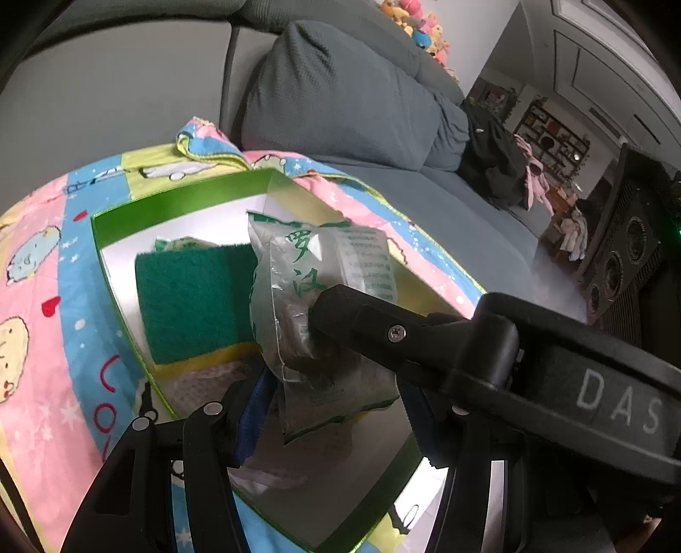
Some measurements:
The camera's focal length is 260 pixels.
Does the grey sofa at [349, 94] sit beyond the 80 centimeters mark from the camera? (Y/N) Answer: N
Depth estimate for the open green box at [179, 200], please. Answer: 19.9 centimeters
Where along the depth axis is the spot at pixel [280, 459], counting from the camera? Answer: 14.4 centimeters
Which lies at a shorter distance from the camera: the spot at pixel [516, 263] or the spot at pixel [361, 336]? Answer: The spot at pixel [361, 336]
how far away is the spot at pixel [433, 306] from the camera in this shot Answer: 21.4 centimeters
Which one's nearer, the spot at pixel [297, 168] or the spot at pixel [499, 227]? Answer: The spot at pixel [297, 168]
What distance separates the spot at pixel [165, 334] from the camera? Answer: 11.8 centimeters
